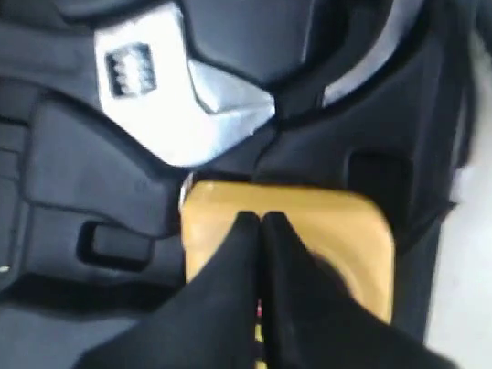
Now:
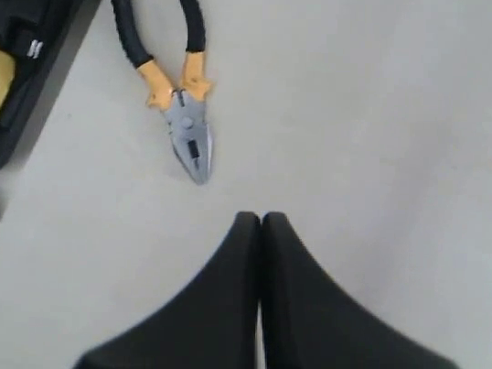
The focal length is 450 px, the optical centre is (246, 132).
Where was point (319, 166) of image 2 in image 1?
out of view
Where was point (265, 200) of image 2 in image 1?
out of view
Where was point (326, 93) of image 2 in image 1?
out of view
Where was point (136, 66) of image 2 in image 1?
out of view
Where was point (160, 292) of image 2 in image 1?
out of view
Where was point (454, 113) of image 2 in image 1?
out of view
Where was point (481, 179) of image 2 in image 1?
out of view
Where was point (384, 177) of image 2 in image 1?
out of view
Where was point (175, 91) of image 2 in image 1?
out of view
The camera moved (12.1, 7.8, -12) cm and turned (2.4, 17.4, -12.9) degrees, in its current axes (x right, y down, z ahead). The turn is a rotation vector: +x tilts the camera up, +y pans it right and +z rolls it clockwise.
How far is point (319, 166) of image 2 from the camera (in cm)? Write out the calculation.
Match in image 1: out of view, so can't triangulate
Depth by eye ~ 32.9 cm
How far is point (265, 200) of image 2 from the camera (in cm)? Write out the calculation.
Match in image 1: out of view, so can't triangulate
Depth by eye ~ 31.9 cm
